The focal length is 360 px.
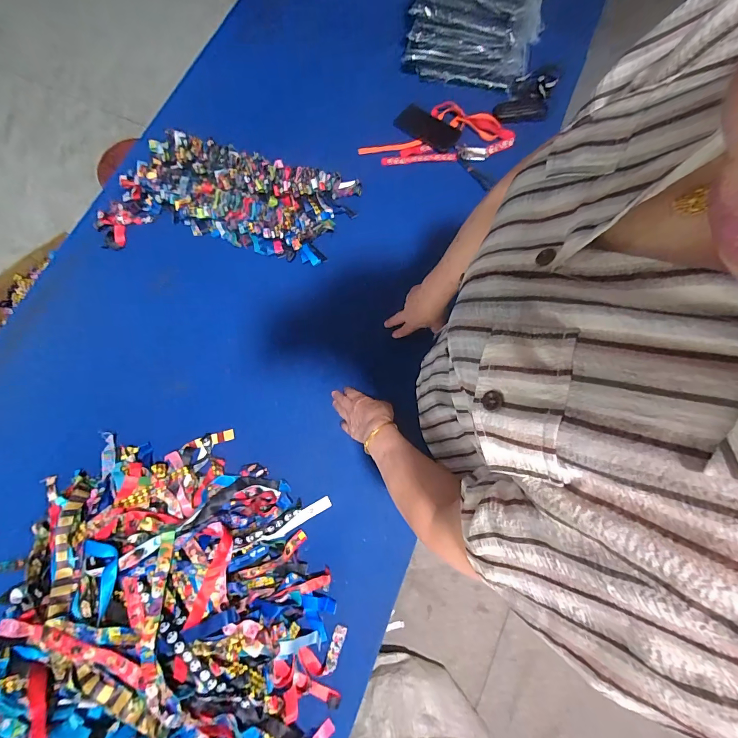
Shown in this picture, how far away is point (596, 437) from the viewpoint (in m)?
0.18

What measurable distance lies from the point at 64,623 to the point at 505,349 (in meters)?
0.74

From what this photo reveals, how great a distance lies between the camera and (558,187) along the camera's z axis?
246 millimetres

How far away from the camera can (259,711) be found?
568 millimetres

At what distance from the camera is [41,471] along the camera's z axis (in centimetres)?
71.2

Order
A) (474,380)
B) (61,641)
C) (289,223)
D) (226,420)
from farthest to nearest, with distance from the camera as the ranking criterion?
(289,223)
(226,420)
(61,641)
(474,380)

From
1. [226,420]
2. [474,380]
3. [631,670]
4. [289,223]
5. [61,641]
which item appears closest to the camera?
[631,670]

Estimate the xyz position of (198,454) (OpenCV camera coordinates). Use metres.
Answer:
(-0.341, 0.171, 0.714)

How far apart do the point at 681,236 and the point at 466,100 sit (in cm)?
107.9

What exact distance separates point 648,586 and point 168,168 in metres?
1.11

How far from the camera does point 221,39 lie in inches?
45.02

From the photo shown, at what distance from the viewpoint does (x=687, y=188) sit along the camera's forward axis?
0.585 feet

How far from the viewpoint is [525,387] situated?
8.24 inches

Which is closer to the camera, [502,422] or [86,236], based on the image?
[502,422]

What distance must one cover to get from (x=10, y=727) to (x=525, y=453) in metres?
0.83

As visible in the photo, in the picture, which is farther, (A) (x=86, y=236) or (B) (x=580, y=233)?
(A) (x=86, y=236)

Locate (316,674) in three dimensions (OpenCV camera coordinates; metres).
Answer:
(-0.091, 0.528, 0.616)

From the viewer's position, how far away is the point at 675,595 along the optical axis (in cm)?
14.7

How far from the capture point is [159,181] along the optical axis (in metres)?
0.86

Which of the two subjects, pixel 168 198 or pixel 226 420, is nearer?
pixel 226 420

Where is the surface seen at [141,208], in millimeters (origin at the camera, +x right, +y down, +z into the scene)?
(-555, -393, 873)

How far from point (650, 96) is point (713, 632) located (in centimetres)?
28.7

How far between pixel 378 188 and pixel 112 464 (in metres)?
0.85
